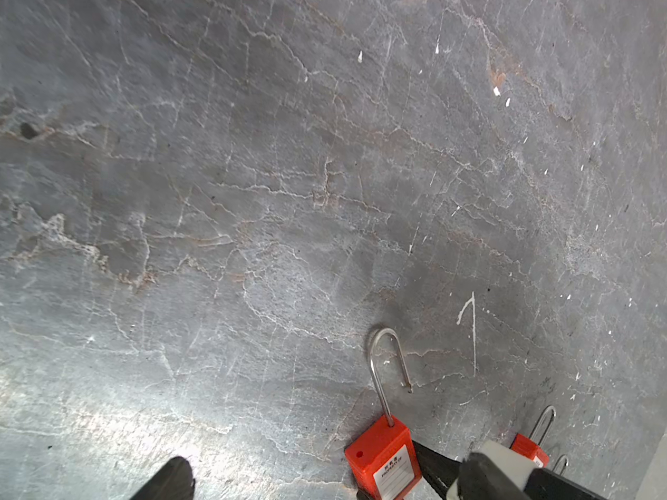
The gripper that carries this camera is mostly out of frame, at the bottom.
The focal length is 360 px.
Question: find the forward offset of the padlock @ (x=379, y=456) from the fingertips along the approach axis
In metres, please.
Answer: 0.082

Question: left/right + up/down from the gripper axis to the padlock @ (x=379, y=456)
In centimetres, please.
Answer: right: 3.3, then down: 9.5

